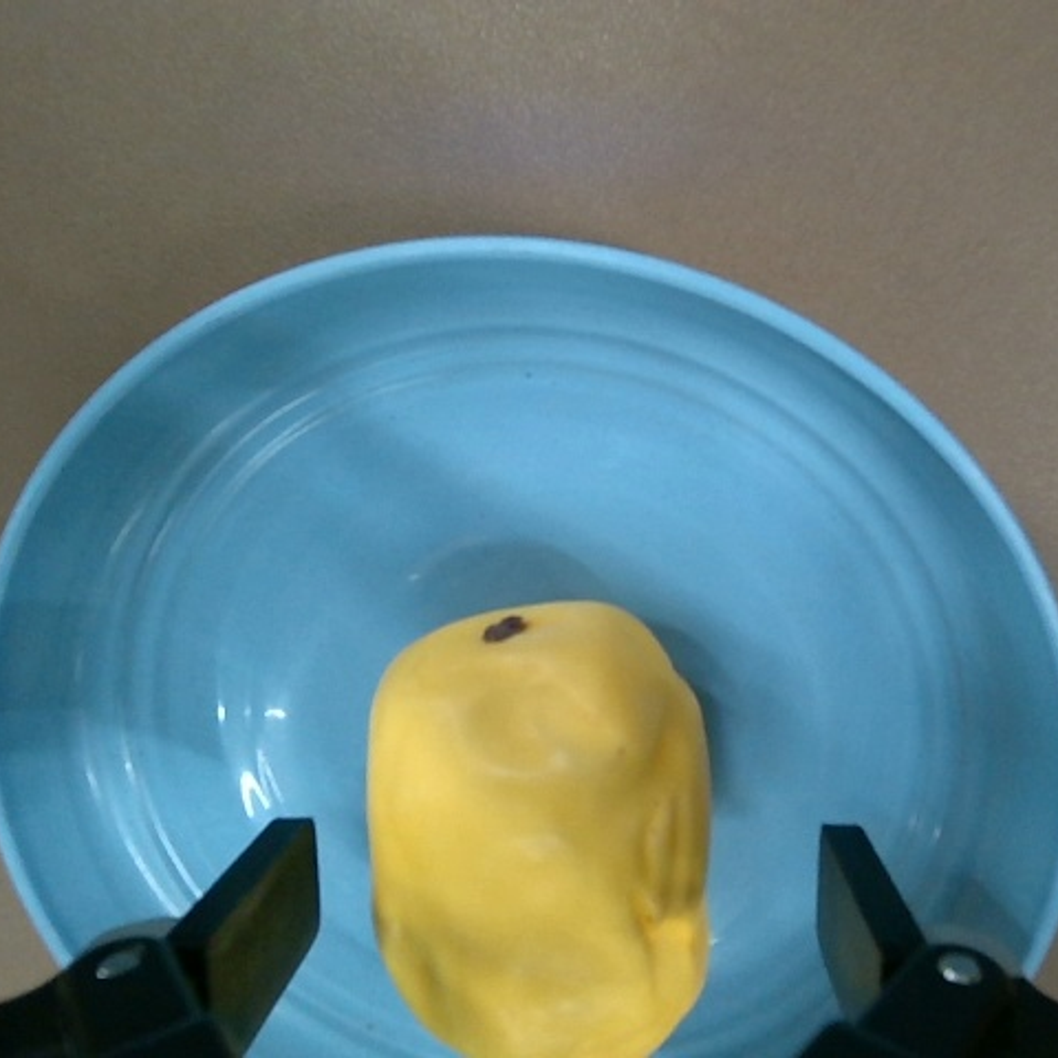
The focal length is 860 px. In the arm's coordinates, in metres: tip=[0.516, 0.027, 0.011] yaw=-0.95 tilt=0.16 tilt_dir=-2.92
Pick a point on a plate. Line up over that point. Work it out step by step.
Plate: at (402, 439)
Going straight down, the gripper lands at: (575, 842)
Offset right in the picture ≈ -0.029 m
Offset up in the picture ≈ 0.078 m
Picture right, in the arm's axes = (cos(yaw), sin(yaw)) = (cos(-0.95), sin(-0.95)) = (0.582, -0.813)
Picture up, in the arm's axes = (-sin(yaw), cos(yaw)) = (0.813, 0.582)
Move = offset right × picture right + offset up × picture up = -0.029 × (0.582, -0.813) + 0.078 × (0.813, 0.582) = (0.047, 0.069) m
Target = tip + move = (0.516, 0.027) + (0.047, 0.069) = (0.563, 0.096) m
Length of the move = √(0.047² + 0.069²) = 0.083 m
Lined up to begin with (within 0.02 m)? 0.083 ≥ 0.02, so no
